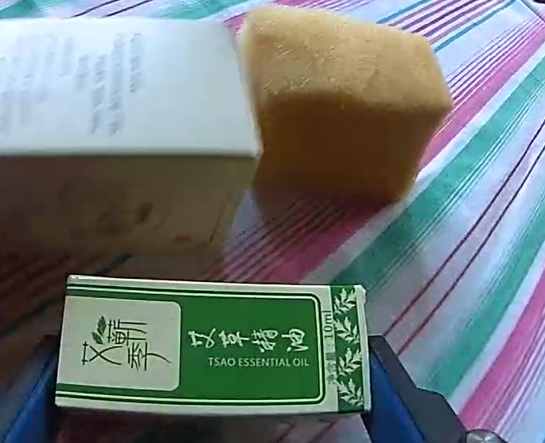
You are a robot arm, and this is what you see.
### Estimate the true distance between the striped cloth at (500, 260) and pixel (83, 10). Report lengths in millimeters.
210

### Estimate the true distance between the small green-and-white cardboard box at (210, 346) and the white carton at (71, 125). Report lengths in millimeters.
59

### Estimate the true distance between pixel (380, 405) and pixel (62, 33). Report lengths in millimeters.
124

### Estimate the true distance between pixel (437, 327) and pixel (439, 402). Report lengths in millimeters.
77

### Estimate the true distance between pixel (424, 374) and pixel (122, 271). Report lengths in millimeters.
104

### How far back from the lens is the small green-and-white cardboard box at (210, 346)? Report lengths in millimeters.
102

